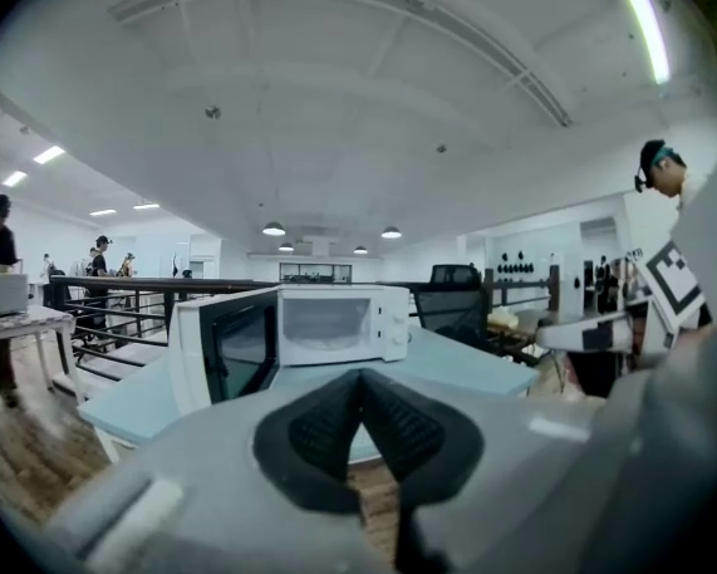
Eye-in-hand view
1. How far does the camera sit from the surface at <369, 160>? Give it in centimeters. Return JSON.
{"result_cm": 294.3}
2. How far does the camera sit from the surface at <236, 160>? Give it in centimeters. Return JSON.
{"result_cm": 250.1}
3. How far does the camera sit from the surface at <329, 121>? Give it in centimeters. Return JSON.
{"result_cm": 215.2}
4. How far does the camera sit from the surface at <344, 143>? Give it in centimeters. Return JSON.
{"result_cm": 258.4}
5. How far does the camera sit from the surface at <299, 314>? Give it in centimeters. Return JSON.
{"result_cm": 63.7}
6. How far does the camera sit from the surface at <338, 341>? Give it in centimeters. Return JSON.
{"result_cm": 70.9}
